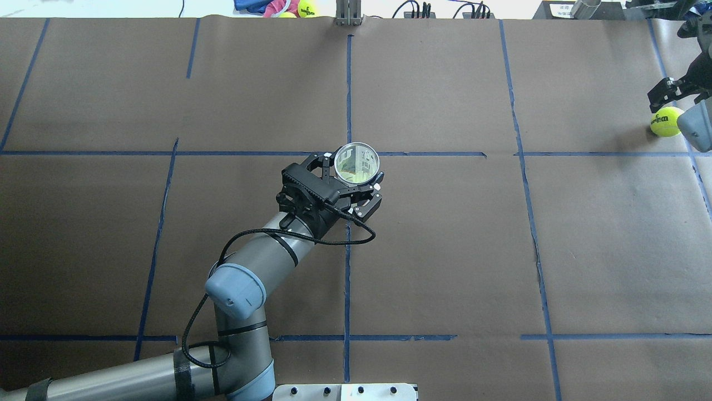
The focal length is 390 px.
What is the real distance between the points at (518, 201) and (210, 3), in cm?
106.2
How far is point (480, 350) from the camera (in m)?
0.750
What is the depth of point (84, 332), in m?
0.754
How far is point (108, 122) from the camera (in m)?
0.926
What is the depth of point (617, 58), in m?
0.994
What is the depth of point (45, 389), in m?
0.496
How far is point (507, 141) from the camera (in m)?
0.909
